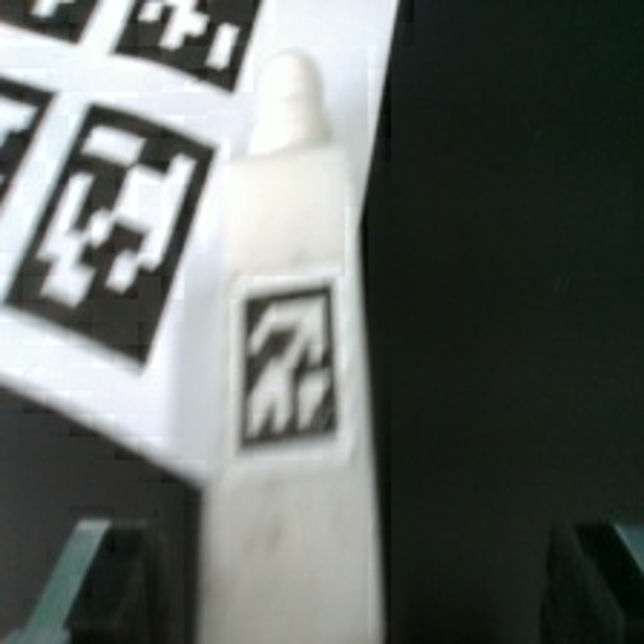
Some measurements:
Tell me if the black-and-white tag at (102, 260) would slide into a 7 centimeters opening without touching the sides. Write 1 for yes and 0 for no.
1
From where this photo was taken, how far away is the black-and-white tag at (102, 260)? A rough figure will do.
Its depth is about 14 centimeters.
